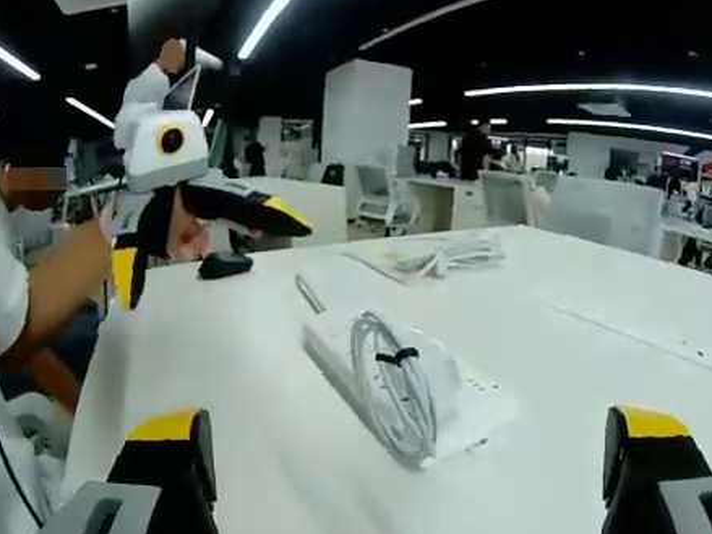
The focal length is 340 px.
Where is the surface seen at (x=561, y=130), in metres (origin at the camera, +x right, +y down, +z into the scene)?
(3.006, -2.084, 4.153)

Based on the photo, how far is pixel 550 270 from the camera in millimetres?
584

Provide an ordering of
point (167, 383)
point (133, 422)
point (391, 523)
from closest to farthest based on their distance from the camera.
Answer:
1. point (391, 523)
2. point (133, 422)
3. point (167, 383)

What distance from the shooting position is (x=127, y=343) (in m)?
0.333

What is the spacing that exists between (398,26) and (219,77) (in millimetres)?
2851

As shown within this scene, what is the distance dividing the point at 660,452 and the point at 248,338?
365mm

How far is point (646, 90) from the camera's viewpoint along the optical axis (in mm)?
2774

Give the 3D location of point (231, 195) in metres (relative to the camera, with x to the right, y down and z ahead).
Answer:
(-0.112, -0.062, 0.287)

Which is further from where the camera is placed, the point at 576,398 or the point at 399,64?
the point at 399,64

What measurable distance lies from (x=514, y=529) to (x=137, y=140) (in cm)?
38.3

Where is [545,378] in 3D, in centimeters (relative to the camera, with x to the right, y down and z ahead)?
(17.1, 10.5, 26.7)

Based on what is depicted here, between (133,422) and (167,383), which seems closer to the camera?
(133,422)

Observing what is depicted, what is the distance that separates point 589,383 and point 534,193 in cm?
176.0

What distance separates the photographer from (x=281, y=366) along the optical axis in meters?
0.310

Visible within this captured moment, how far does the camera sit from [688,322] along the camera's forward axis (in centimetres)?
32.5

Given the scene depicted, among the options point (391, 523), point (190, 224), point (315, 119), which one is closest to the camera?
point (391, 523)

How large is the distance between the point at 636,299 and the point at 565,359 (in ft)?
0.932

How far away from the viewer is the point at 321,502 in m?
0.165

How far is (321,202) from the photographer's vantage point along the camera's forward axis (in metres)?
2.287

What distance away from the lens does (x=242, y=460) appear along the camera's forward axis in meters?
0.196

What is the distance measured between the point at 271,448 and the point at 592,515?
0.210 m

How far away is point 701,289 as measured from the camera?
436mm

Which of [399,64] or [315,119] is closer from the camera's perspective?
[399,64]
